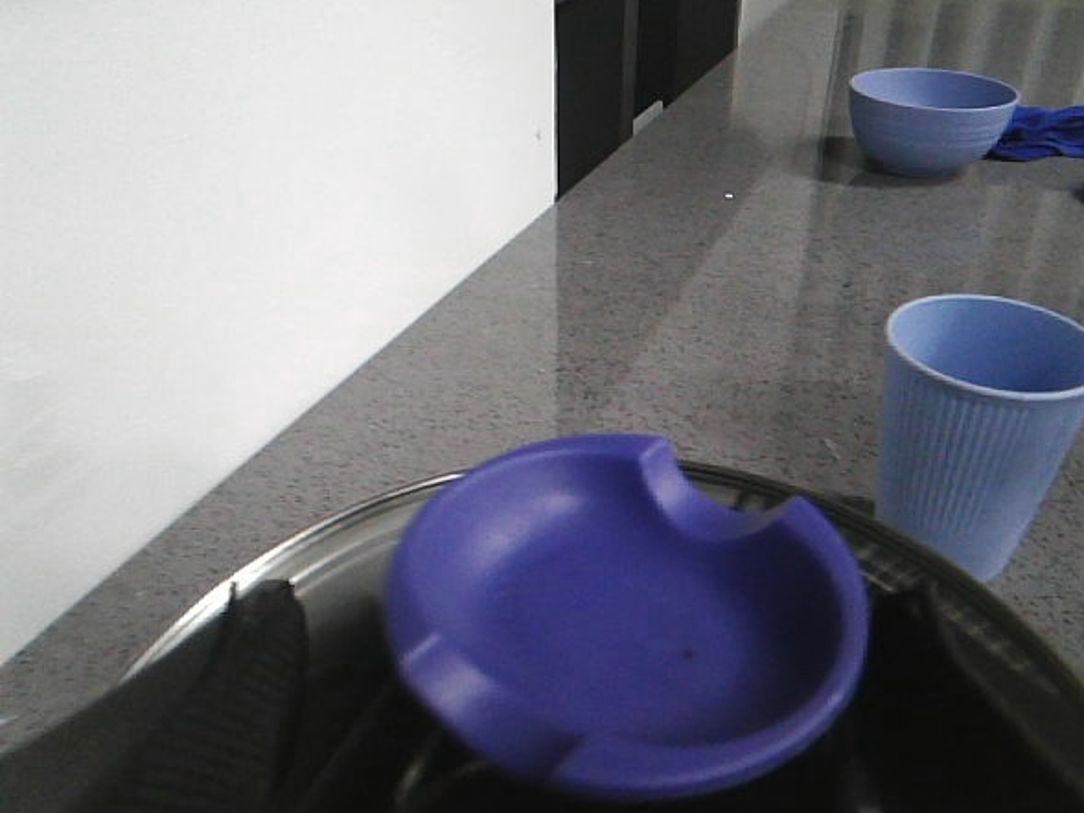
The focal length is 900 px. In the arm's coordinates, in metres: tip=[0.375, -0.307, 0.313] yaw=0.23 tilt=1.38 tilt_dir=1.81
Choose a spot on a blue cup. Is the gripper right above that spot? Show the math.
Blue cup: pixel (1016, 401)
Going straight down, the gripper lands at: (586, 664)
Offset right in the picture ≈ 0.153 m
Offset up in the picture ≈ 0.191 m
Picture right, in the arm's axes = (cos(yaw), sin(yaw)) = (cos(0.23), sin(0.23)) = (0.974, 0.228)
Picture up, in the arm's axes = (-sin(yaw), cos(yaw)) = (-0.228, 0.974)
Move = offset right × picture right + offset up × picture up = 0.153 × (0.974, 0.228) + 0.191 × (-0.228, 0.974) = (0.105, 0.221) m
Target = tip + move = (0.375, -0.307) + (0.105, 0.221) = (0.480, -0.086) m
Distance to move = √(0.105² + 0.221²) = 0.245 m
Lined up (within 0.02 m)? 0.245 ≥ 0.02, so no
